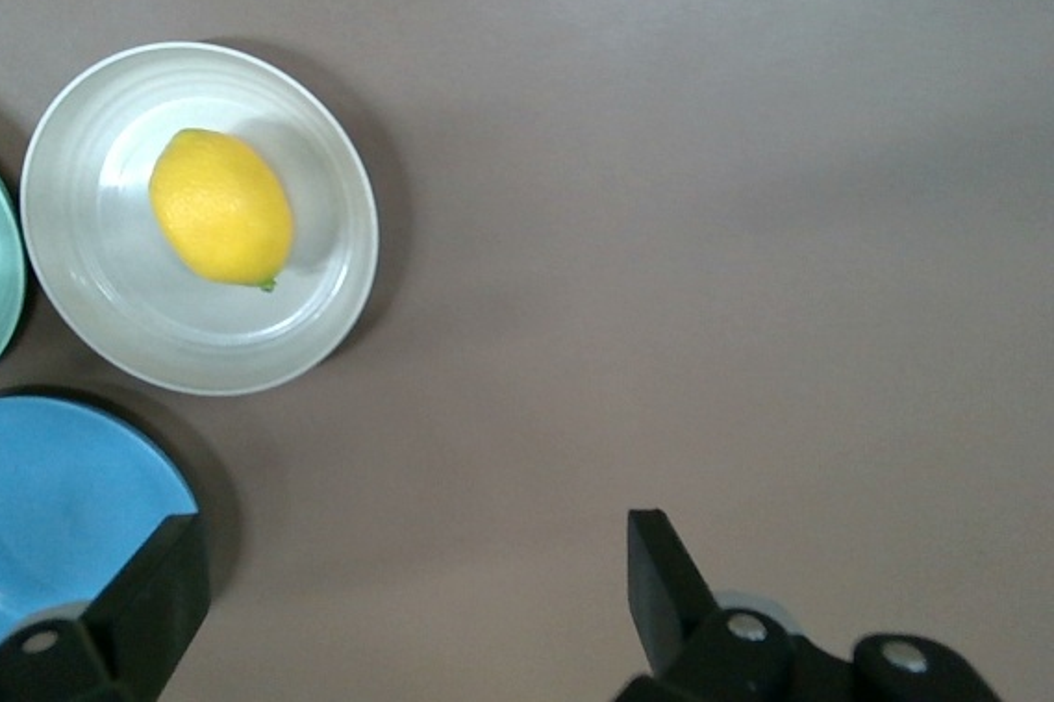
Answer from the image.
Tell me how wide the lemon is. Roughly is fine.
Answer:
7 cm or so.
